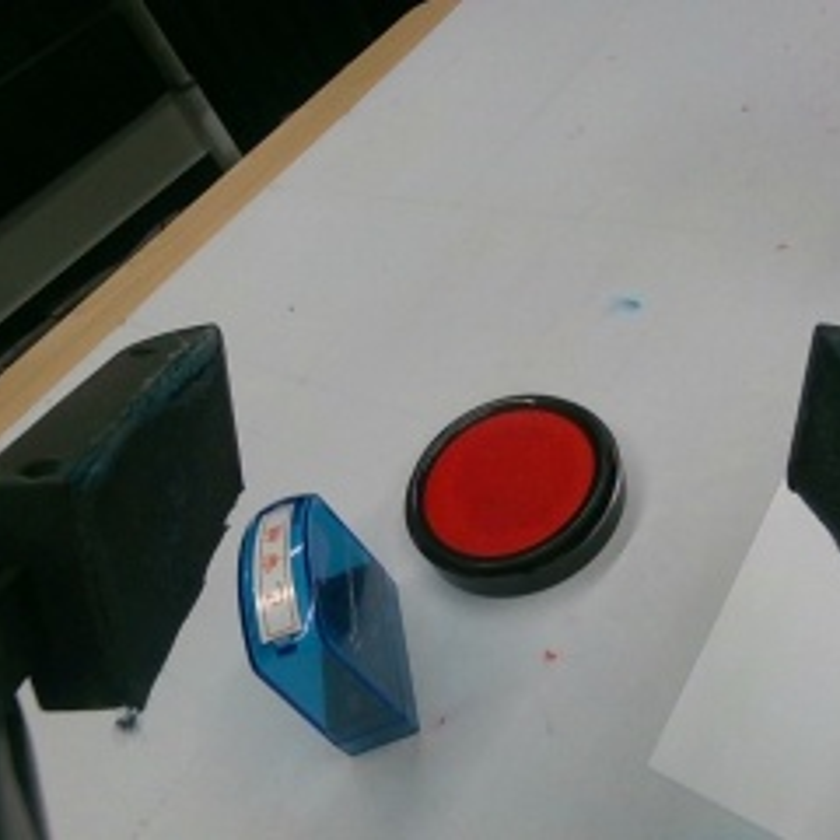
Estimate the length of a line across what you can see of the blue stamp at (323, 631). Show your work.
Actual size ≈ 6.8 cm
Endpoints: (300, 499), (344, 750)
Size in pixels = √((344 − 300)² + (750 − 499)²) = 255 px
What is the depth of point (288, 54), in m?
1.79
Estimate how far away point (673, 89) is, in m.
0.37
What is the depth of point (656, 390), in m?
0.25
